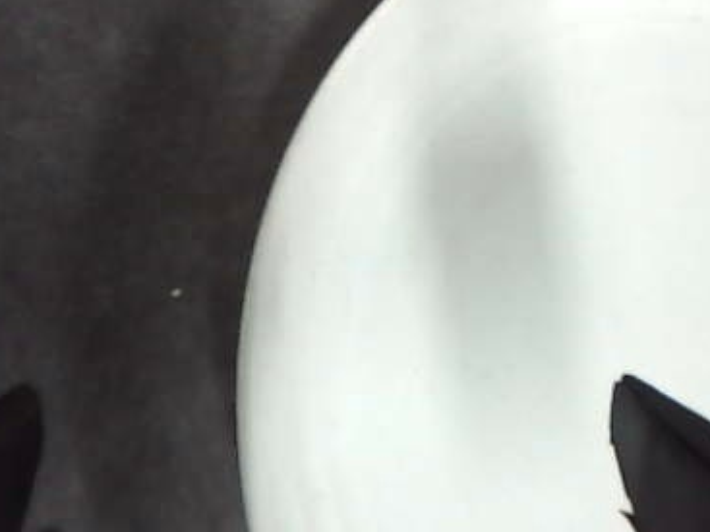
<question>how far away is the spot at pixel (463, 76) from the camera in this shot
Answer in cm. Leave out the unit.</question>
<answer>18</answer>
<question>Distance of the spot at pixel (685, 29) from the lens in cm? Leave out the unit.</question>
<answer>20</answer>
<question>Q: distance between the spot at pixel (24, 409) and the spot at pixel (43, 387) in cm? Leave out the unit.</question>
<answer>5</answer>
